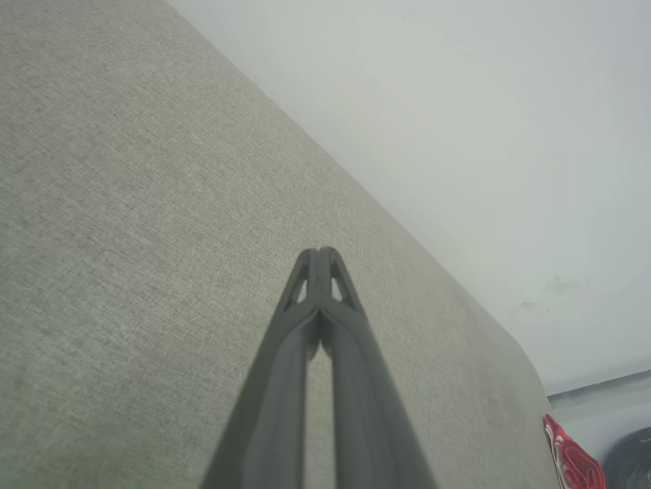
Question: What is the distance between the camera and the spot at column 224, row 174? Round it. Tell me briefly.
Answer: Around 0.27 m.

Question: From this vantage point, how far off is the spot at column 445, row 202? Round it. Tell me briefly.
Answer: 0.69 m.

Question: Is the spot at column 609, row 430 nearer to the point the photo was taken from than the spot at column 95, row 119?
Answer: No

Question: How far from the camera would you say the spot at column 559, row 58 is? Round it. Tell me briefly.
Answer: Approximately 0.50 m.

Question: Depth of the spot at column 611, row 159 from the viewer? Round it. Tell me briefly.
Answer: 0.59 m or so.

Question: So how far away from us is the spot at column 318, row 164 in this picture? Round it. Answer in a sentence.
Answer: The depth is 0.40 m.

